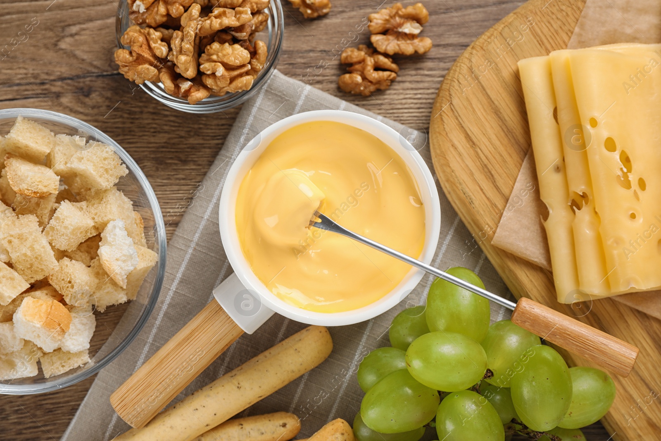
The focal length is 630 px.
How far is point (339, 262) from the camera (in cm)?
27.2
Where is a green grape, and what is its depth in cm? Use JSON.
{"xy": [541, 388], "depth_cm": 25.1}
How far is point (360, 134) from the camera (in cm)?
27.5
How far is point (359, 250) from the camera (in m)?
0.273
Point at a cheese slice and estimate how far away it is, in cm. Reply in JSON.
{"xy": [580, 180], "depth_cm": 30.0}
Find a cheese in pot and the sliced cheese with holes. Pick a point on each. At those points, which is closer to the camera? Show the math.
Cheese in pot: pixel (338, 195), depth ≈ 27.4 cm
Sliced cheese with holes: pixel (550, 171), depth ≈ 30.3 cm
Comparison: 27.4 < 30.3
Closer to the camera: cheese in pot
